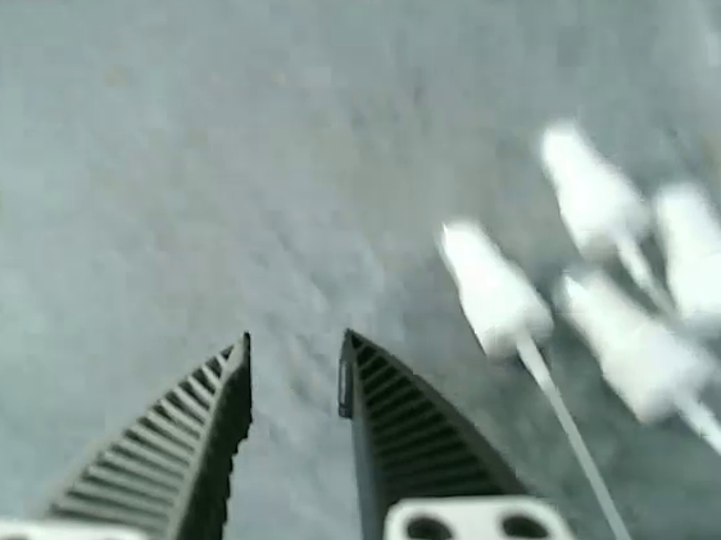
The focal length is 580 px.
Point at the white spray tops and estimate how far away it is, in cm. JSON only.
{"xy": [493, 291], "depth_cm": 17.8}
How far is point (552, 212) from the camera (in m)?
0.185
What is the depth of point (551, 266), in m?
0.179
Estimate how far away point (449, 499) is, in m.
0.080
